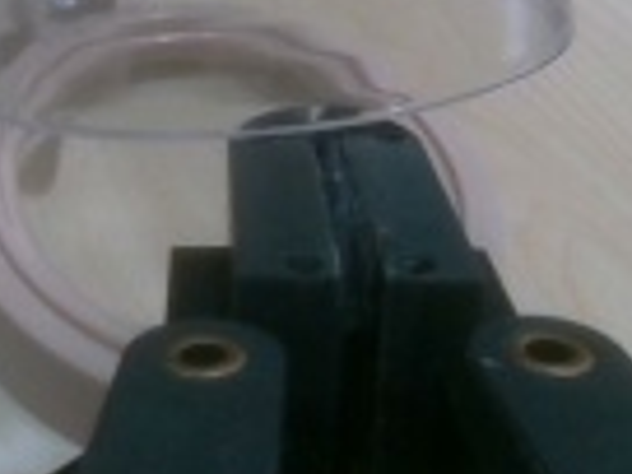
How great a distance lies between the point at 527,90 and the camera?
320 millimetres

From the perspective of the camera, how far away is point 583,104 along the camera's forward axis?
321 millimetres

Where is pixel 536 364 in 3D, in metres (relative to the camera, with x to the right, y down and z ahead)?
(0.015, 0.008, 0.071)

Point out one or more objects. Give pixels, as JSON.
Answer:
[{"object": "beige collar", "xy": [11, 281]}]

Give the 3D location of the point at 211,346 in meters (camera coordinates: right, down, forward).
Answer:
(-0.007, 0.007, 0.071)

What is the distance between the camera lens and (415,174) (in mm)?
91

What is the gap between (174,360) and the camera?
0.07 metres

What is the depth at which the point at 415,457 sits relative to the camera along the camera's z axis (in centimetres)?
8.0

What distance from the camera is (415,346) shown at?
7.8cm

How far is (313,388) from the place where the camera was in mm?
79

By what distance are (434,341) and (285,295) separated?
0.038 feet

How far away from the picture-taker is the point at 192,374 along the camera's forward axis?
6.8 centimetres
